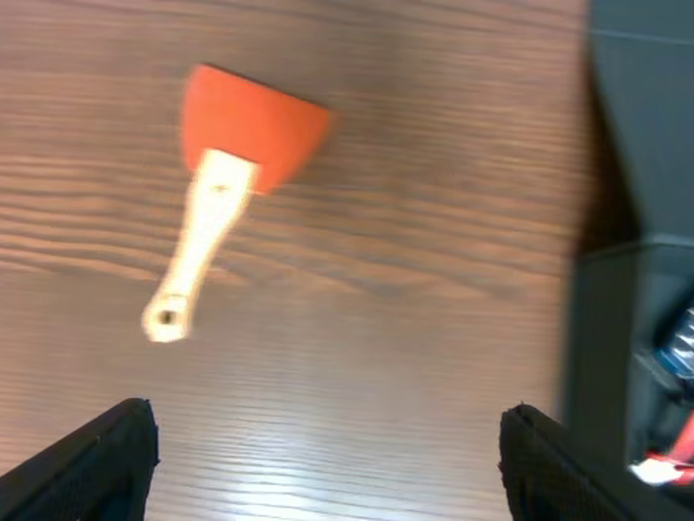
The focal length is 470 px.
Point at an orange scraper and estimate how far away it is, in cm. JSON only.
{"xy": [256, 129], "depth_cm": 31.9}
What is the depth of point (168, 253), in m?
0.319
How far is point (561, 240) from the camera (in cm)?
32.0
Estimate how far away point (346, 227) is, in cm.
32.1
